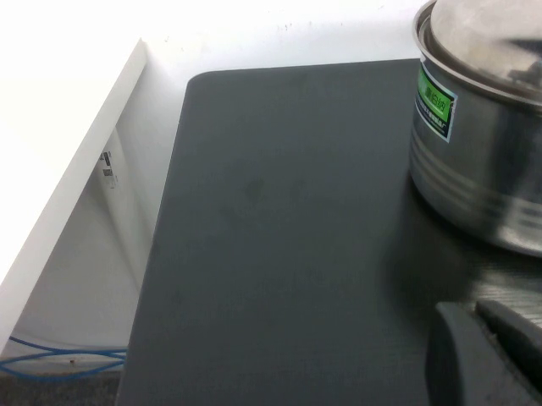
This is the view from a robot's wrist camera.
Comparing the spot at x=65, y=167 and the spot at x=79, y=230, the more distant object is the spot at x=79, y=230.
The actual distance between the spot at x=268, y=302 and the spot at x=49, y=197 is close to 0.242 m.
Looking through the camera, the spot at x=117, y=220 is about 0.820 m away.
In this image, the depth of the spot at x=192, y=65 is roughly 0.702 m.
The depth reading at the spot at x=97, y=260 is 0.895 m.
